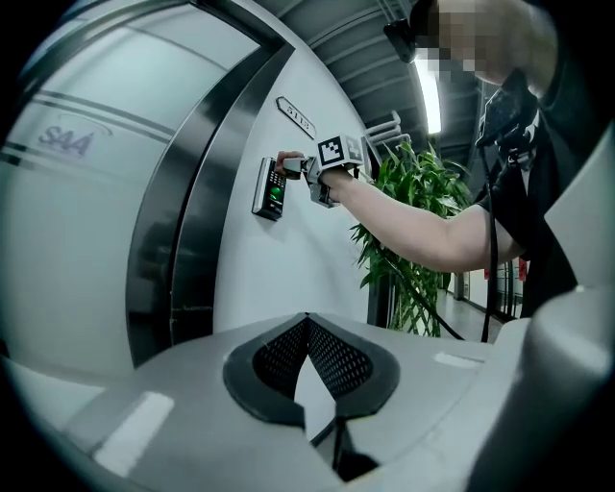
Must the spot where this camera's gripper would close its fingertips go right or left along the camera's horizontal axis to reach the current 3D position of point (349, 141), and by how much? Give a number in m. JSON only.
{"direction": "right", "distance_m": 0.075}

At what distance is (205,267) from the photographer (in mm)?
244

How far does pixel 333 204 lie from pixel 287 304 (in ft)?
1.067

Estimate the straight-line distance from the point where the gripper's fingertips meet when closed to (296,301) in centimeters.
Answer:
37.7

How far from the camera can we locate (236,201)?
1.119 feet

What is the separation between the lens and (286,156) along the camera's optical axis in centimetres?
36.0

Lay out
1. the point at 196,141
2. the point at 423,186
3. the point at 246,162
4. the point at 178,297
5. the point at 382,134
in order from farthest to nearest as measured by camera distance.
the point at 382,134 → the point at 423,186 → the point at 246,162 → the point at 196,141 → the point at 178,297

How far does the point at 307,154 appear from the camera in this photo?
587 millimetres

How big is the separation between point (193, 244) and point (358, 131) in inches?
80.50

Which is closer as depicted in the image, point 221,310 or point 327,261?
point 221,310

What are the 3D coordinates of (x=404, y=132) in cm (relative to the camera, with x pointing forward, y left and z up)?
(192.1, -170.6, 200.3)

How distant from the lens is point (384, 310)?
120.3 cm

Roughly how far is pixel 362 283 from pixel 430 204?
1.714ft

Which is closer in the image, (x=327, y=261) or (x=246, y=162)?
(x=246, y=162)

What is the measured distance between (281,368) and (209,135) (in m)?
0.457

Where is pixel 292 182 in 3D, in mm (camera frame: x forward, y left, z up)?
(504, 57, 227)

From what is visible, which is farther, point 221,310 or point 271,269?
point 271,269

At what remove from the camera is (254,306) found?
34.6 centimetres

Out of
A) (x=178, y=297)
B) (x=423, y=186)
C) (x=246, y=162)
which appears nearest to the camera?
(x=178, y=297)

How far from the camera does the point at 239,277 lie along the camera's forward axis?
329mm

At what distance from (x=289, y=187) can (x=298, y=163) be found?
0.534 ft

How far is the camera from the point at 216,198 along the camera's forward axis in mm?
270

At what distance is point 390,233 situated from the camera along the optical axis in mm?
259

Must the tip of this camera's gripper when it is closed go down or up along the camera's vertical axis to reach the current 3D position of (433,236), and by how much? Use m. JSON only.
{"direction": "up", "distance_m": 0.067}

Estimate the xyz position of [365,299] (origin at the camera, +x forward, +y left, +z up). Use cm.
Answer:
(95.4, -40.6, -39.2)

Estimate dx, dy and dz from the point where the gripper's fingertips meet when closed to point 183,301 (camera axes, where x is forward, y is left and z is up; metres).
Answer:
(0.094, 0.234, -0.050)

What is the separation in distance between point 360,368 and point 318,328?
4.1 cm
